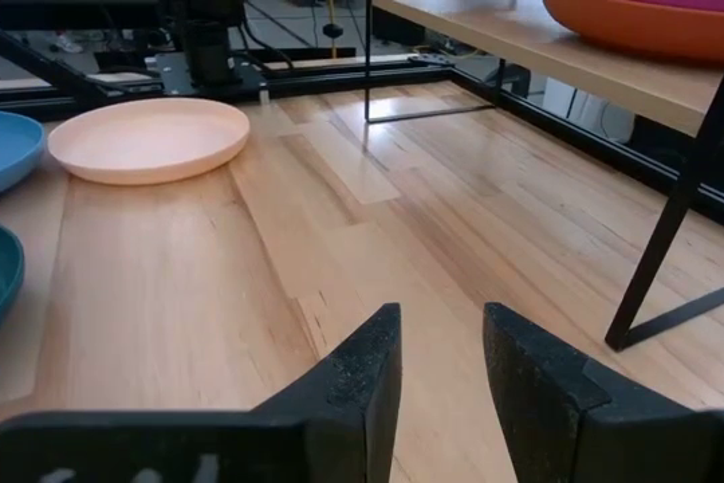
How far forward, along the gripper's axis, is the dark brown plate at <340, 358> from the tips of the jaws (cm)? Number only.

Can't see any dark brown plate.

Find an orange plate. Give the pixel, then the depth in cm.

<650, 31>, 23.8 centimeters

